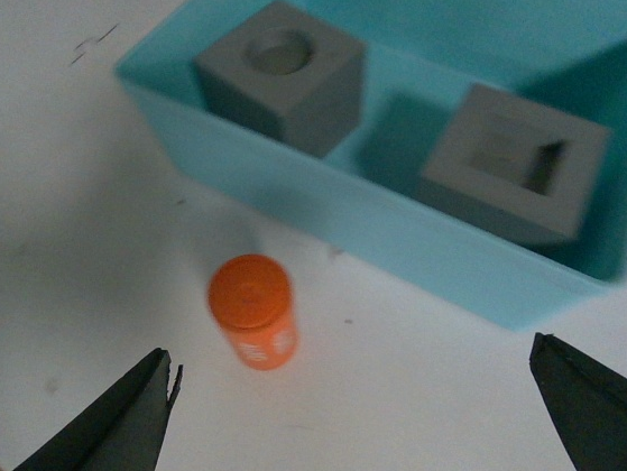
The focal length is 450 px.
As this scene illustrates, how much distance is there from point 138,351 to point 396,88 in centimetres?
32.3

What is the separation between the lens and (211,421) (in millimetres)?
290

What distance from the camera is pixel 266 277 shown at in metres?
0.24

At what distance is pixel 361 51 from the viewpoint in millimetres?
337

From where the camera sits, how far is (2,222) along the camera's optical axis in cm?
36.7

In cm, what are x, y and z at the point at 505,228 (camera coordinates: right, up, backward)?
(11.9, 0.4, -28.2)

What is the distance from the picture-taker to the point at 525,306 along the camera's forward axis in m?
0.27

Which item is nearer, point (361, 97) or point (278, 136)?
point (278, 136)

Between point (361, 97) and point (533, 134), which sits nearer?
point (533, 134)

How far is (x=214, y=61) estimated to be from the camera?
13.27 inches

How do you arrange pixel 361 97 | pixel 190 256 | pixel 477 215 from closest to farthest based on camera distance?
1. pixel 477 215
2. pixel 190 256
3. pixel 361 97

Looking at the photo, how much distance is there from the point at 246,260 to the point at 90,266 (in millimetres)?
174

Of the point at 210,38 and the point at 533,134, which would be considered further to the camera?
the point at 210,38

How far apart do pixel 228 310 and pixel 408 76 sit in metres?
0.30

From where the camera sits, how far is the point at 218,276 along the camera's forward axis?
0.24 meters

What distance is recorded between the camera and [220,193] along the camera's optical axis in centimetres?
37.7

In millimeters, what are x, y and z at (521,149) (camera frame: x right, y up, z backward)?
(137, 57, -302)

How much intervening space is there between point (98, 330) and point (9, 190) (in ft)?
0.55

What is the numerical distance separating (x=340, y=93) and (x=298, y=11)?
7.5cm

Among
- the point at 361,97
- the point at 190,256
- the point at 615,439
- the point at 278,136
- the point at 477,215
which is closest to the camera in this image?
the point at 615,439

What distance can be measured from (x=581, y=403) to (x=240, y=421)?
246 millimetres

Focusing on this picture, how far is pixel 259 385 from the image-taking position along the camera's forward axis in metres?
0.30

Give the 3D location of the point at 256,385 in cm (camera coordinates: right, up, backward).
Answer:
(-4.0, -10.3, -30.3)
